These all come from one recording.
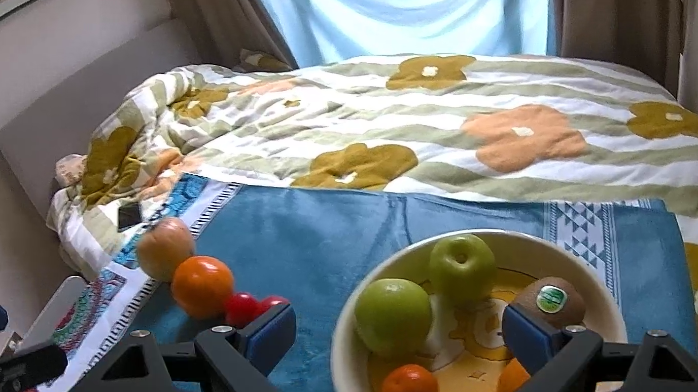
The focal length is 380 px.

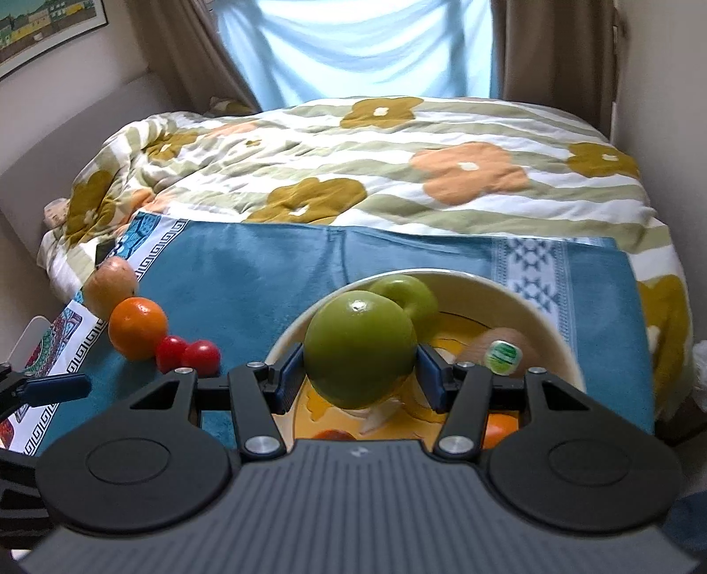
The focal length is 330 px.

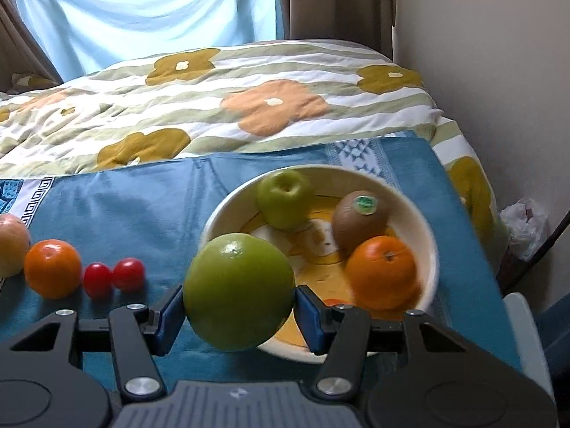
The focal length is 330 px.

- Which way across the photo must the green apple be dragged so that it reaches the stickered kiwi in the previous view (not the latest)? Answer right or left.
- Right
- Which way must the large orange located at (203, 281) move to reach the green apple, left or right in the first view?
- Right
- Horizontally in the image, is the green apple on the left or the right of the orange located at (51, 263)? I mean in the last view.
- Right
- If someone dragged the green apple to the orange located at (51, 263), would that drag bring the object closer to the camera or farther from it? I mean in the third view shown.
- Farther
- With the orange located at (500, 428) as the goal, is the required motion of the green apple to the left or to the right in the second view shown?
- Right
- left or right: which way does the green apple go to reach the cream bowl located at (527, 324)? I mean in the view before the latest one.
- Right
